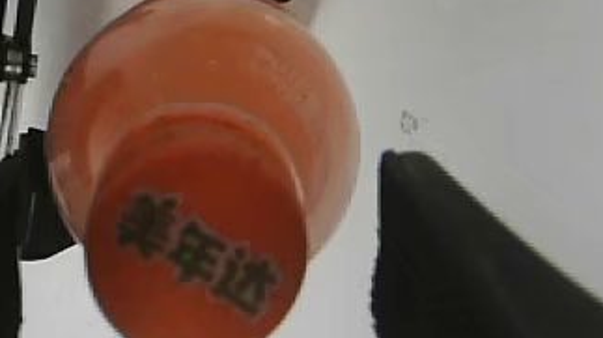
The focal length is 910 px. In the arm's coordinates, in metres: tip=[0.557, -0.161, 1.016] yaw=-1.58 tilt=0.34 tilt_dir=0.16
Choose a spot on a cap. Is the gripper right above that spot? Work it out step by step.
Cap: at (196, 251)
Spot straight below the gripper: (200, 231)
Gap right in the image ≈ 0.000 m
Gap up in the image ≈ 0.002 m
Image right, in the arm's axes = (cos(yaw), sin(yaw)) = (cos(-1.58), sin(-1.58)) = (-0.009, -1.000)
Image up, in the arm's axes = (-sin(yaw), cos(yaw)) = (1.000, -0.009)
Move = gap right × image right + gap up × image up = 0.000 × (-0.009, -1.000) + 0.002 × (1.000, -0.009) = (0.002, 0.000) m
Target = tip + move = (0.557, -0.161) + (0.002, 0.000) = (0.559, -0.161) m
Length of the move = √(0.002² + 0.000²) = 0.002 m
Lined up (within 0.02 m)? 0.002 < 0.02, so yes
